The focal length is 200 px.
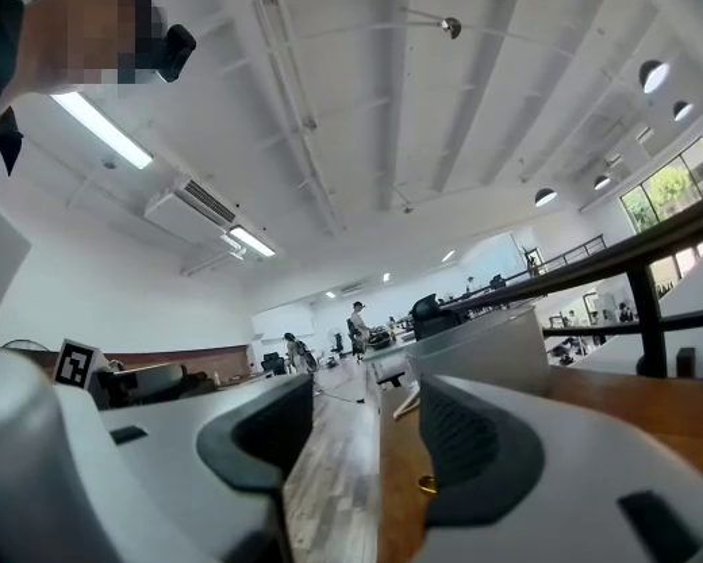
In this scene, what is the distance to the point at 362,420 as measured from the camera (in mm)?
2163

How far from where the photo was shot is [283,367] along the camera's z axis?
4.257m

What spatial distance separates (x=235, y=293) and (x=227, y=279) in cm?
38.1

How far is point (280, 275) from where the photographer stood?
4.906 m

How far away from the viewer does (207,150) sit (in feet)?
6.291

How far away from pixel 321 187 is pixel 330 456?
353.2 cm

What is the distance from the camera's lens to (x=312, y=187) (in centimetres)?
307.9

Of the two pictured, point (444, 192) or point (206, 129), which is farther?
point (444, 192)

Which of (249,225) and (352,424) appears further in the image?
(249,225)

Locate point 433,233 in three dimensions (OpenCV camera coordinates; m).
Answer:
(1.951, -1.148, 4.555)

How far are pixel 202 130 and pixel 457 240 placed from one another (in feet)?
16.699

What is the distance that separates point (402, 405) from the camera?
70.8 cm

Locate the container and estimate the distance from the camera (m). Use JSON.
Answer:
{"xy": [487, 345], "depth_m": 0.390}

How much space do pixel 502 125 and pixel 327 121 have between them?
335.6cm

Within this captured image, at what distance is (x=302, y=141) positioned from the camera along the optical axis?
7.190ft

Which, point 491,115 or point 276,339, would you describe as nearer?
point 491,115

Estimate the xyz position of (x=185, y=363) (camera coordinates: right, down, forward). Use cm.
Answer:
(-273.8, 135.5, 274.7)

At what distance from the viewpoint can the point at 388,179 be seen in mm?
3637
